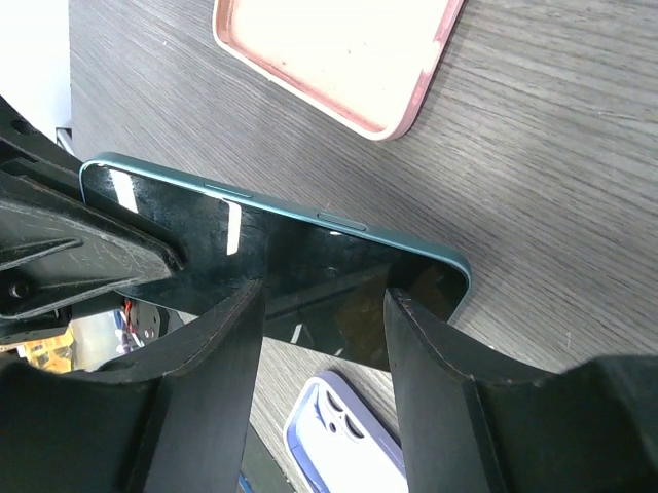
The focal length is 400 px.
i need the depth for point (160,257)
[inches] approximately 6.1 in
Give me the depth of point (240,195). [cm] approximately 13.9 cm
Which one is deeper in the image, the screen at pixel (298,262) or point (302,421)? point (302,421)
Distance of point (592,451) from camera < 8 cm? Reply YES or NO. YES
